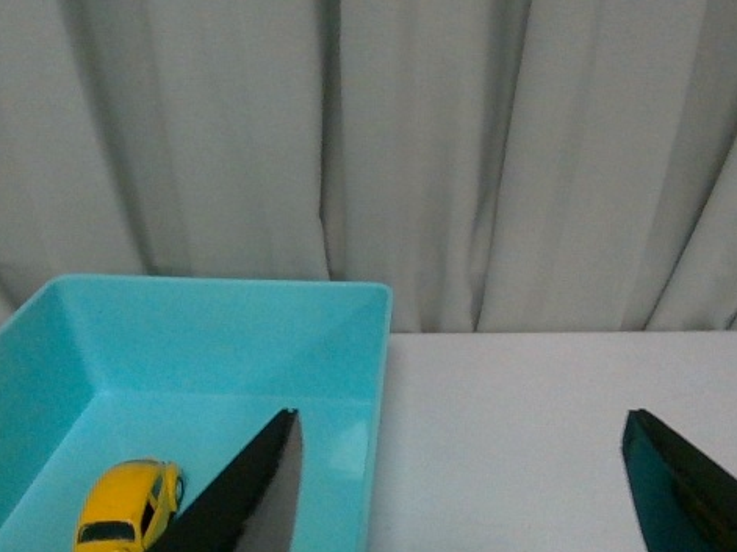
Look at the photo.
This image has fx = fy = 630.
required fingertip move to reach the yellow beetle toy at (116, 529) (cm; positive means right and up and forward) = (-15.6, -20.7, 14.1)
